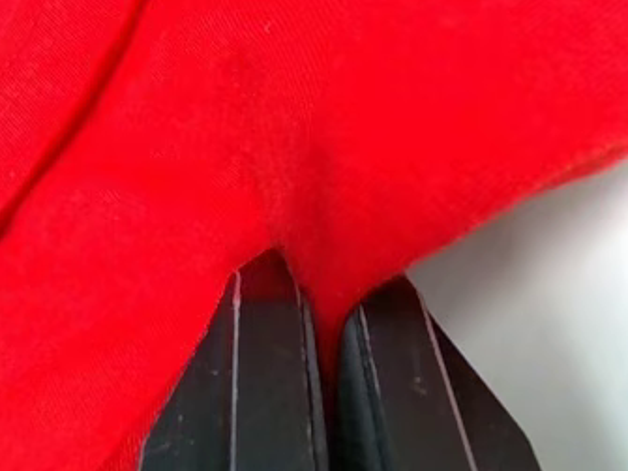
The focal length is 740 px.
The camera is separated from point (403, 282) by 7.4 centimetres.
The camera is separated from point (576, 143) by 7.7 centimetres.
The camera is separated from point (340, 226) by 7.8 centimetres.
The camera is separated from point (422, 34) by 7.8 centimetres.
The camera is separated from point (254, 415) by 6.4 centimetres.
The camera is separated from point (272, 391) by 6.6 centimetres.
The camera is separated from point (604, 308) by 9.0 centimetres.
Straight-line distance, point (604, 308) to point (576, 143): 2.3 centimetres.
